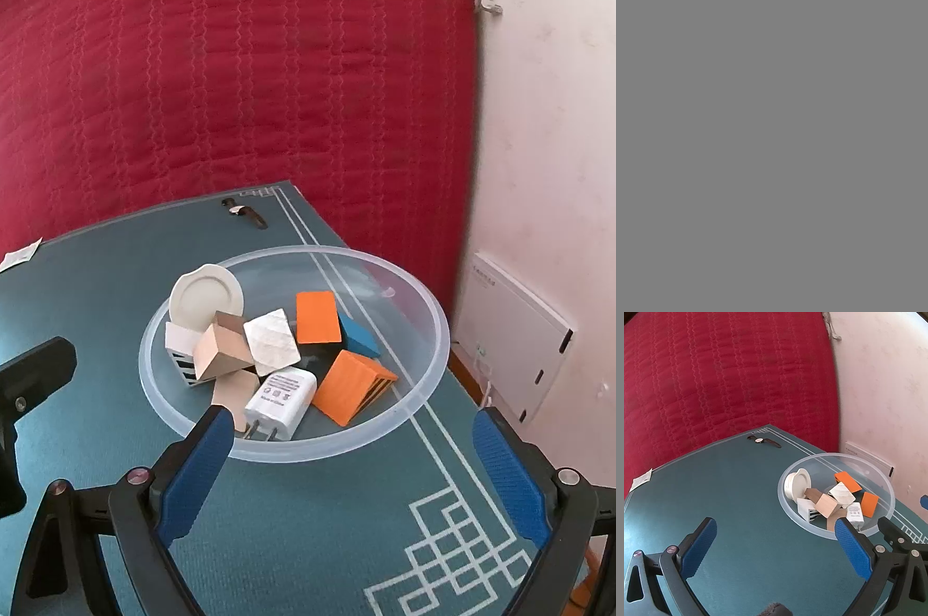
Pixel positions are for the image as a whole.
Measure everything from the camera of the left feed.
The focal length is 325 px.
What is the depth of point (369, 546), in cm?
13.7
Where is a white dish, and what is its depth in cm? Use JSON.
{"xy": [206, 299], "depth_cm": 24.1}
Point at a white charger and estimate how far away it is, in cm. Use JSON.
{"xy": [281, 398], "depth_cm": 18.5}
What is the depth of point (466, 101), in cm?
67.2
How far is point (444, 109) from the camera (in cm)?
67.2
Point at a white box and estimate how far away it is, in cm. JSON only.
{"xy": [521, 335], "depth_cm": 75.6}
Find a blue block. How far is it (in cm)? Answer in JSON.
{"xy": [359, 337], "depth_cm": 23.9}
